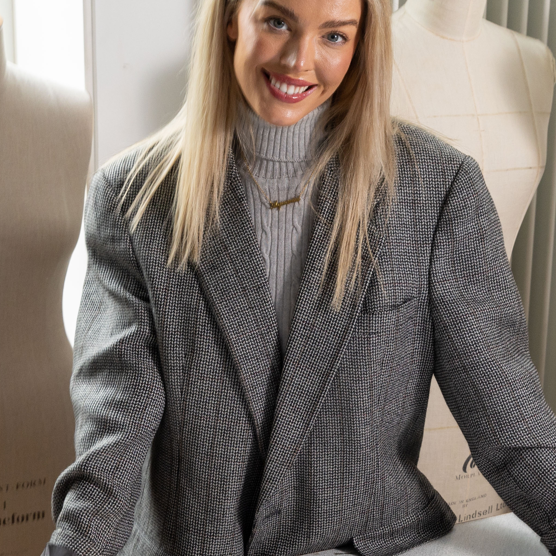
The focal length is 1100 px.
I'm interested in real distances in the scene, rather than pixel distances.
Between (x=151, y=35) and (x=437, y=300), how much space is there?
0.98 metres

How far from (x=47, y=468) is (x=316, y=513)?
0.69 m

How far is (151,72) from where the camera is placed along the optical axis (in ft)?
7.07

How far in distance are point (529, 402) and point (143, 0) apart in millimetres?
1159

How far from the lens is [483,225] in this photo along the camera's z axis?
1.44 m

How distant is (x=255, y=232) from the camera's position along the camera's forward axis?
1.42m

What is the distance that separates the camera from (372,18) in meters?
1.39

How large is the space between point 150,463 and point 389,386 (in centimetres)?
34

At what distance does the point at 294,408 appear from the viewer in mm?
1371

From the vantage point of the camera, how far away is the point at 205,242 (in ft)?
4.58

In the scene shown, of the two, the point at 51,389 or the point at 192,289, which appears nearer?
the point at 192,289

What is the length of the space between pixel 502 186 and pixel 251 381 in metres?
0.89

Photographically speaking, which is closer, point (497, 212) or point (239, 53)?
point (239, 53)

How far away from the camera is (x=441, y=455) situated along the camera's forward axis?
2.08m

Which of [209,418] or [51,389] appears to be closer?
[209,418]

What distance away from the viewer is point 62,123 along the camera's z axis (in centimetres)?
190

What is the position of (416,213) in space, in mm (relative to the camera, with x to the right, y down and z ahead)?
(177, -82, 1420)

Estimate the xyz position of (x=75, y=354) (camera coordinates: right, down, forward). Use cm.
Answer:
(-26, 10, 145)

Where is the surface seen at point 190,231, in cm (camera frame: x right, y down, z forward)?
(-11, -6, 138)

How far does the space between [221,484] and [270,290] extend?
26 centimetres

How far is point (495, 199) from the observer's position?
2.10 meters
